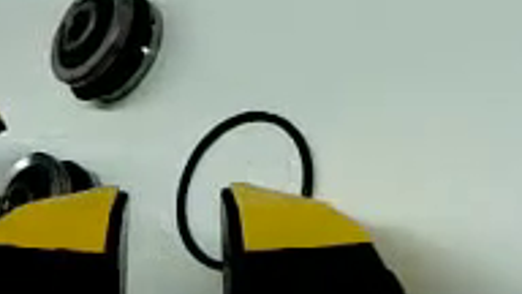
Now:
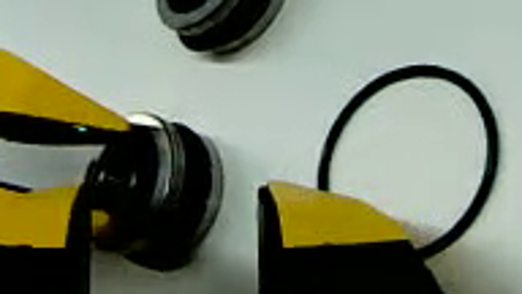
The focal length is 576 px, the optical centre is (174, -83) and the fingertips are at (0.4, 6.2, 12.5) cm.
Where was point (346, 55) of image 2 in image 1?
[200, 103]
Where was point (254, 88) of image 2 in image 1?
[129, 130]
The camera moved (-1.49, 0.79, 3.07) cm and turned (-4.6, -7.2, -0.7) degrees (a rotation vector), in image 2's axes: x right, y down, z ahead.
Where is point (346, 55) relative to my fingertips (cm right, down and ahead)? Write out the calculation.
Match in image 1: (200, 103)
Lens distortion: too large to triangulate
Depth ≈ 13.6 cm
Right of the camera ≈ 4.3 cm
Down from the camera ≈ 3.4 cm
From the fingertips = (right, down, depth) - fingertips = (4.3, 3.4, 13.6) - (0.4, 6.2, 12.5) = (3.9, -2.8, 1.1) cm
Is that point where the fingertips would close? no
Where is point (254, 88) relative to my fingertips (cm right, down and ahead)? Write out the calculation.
Match in image 1: (129, 130)
Lens distortion: too large to triangulate
Depth ≈ 15.6 cm
Right of the camera ≈ 2.3 cm
Down from the camera ≈ 4.8 cm
From the fingertips = (right, down, depth) - fingertips = (2.3, 4.8, 15.6) - (0.4, 6.2, 12.5) = (1.9, -1.4, 3.1) cm
Is that point where the fingertips would close? no
